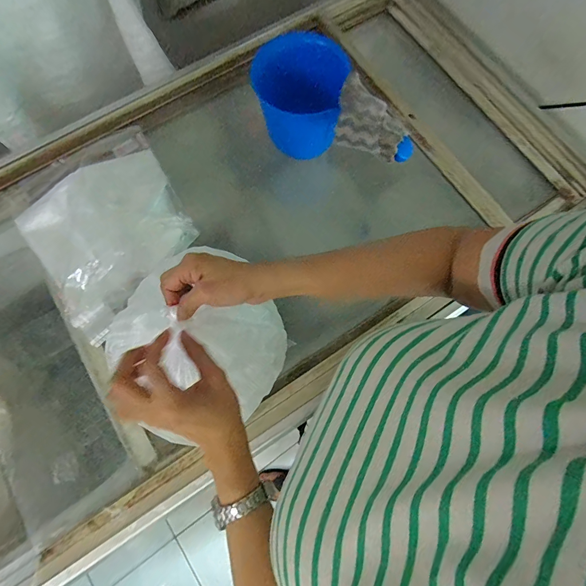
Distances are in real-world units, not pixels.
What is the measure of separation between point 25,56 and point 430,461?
2.767 ft

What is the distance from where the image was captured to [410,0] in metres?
0.759

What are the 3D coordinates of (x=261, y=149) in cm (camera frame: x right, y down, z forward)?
(-7.5, -34.1, 80.5)

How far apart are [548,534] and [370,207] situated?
2.463 feet

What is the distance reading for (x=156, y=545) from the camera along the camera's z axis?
1.245 m

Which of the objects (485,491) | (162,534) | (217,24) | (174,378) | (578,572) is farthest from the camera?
(162,534)

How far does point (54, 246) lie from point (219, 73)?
457mm

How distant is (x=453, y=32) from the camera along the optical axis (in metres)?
0.720

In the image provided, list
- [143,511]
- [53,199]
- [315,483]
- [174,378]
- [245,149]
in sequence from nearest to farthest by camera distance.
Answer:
[315,483]
[174,378]
[143,511]
[53,199]
[245,149]

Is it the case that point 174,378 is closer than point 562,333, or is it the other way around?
point 562,333

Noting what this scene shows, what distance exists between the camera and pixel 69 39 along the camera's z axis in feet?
2.060

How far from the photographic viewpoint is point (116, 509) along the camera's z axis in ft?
1.527

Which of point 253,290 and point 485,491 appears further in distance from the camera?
point 253,290

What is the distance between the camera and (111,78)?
754 mm

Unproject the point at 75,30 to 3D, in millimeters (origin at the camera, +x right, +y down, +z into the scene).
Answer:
(-408, -492, 633)

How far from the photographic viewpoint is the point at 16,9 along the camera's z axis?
0.548 m

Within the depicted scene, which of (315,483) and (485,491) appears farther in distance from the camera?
(315,483)

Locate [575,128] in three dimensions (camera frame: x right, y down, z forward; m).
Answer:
(0.529, -0.308, 0.634)

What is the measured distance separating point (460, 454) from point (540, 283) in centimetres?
13.4

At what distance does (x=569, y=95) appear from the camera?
71.2 cm

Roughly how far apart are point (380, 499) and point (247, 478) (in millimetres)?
154

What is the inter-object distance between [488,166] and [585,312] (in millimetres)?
653

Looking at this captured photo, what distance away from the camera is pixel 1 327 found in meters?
0.821
